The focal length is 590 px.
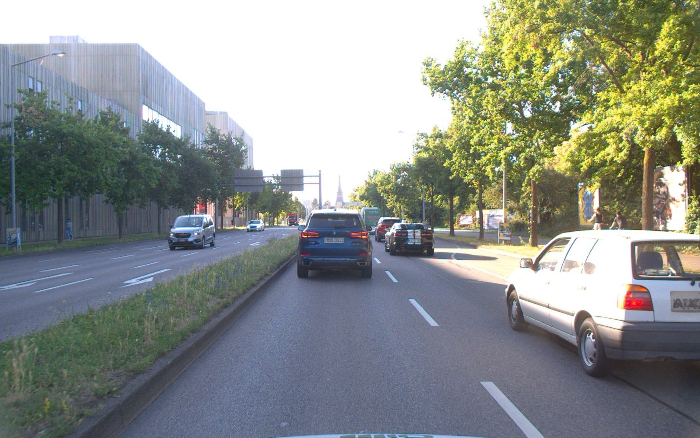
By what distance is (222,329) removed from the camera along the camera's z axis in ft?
25.6

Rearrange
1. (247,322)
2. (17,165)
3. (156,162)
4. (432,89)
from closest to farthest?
(247,322)
(432,89)
(17,165)
(156,162)

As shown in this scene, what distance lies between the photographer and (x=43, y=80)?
4793cm

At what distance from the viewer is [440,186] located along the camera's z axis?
154 feet

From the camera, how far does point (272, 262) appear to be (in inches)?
663

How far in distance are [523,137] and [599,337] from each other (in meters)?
21.1

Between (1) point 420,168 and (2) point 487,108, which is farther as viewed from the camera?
(1) point 420,168

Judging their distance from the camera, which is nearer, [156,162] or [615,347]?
[615,347]

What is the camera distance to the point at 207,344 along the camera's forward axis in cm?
690

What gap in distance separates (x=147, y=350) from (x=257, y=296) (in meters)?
5.48

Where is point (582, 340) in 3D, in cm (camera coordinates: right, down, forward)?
(242, 128, 630)

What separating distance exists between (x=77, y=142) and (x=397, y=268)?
25.3m

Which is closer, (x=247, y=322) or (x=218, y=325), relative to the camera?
(x=218, y=325)

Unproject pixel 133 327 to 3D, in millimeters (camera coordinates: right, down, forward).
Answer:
(-2449, 1178, 6492)

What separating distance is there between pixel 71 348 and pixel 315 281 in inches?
367

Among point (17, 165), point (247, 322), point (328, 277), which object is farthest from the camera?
point (17, 165)

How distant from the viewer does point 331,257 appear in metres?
14.2

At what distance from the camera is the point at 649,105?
626 inches

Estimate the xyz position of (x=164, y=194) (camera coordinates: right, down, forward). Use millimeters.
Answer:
(-17820, -1864, 54960)

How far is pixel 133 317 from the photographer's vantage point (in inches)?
277

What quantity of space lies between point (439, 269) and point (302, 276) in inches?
207

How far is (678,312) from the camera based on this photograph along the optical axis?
4.95 m

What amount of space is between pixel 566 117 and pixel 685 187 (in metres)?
6.87
